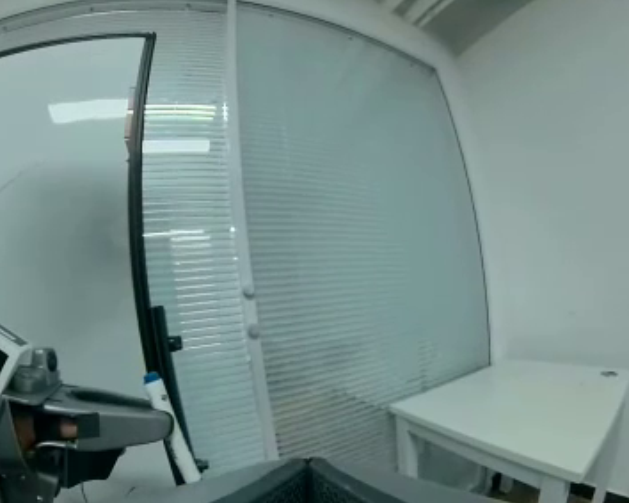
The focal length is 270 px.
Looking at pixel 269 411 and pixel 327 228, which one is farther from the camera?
pixel 327 228

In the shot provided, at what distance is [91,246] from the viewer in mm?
337

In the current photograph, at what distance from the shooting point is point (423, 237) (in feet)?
3.343

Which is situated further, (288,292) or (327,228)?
(327,228)

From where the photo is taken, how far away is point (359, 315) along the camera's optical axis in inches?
32.22

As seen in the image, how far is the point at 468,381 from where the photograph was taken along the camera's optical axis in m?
0.877

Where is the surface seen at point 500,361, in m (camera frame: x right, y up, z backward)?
(0.897, -0.480, -1.049)

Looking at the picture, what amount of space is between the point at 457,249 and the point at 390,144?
20.29 inches

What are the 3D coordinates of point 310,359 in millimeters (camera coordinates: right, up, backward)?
(-14, -305, -717)

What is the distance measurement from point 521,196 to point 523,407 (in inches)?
38.40

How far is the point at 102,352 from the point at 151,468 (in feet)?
0.625

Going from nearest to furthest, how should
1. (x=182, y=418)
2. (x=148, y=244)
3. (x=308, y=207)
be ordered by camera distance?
(x=182, y=418) → (x=148, y=244) → (x=308, y=207)

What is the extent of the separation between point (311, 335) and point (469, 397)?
0.583 metres

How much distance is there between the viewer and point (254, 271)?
2.355ft

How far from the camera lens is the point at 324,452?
2.159 ft

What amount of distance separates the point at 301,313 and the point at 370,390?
347mm

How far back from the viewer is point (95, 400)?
0.568 ft

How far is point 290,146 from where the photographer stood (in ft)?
2.831

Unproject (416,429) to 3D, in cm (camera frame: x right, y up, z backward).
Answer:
(32.1, -52.9, -66.7)

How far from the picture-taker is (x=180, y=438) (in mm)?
181

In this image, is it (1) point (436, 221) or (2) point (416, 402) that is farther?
(1) point (436, 221)

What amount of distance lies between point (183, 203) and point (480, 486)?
5.852ft

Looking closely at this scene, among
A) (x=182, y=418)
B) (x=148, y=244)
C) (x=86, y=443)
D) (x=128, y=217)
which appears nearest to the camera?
(x=86, y=443)
